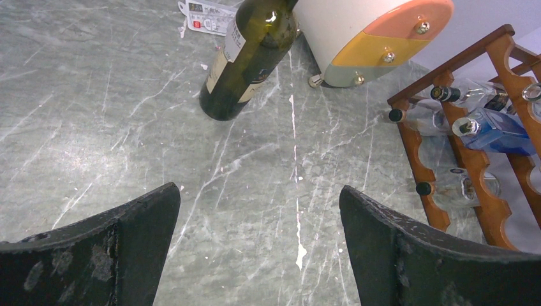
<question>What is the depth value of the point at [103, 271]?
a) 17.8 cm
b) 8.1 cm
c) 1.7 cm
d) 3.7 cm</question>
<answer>b</answer>
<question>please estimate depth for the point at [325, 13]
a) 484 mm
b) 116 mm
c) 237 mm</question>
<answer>a</answer>
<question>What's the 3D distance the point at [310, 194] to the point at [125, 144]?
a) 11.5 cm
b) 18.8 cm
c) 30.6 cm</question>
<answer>c</answer>
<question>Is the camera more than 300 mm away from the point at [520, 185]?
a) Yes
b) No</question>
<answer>a</answer>
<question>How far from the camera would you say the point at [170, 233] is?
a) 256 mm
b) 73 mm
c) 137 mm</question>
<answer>c</answer>
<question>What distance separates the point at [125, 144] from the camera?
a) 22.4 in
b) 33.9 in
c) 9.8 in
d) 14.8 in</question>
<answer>d</answer>
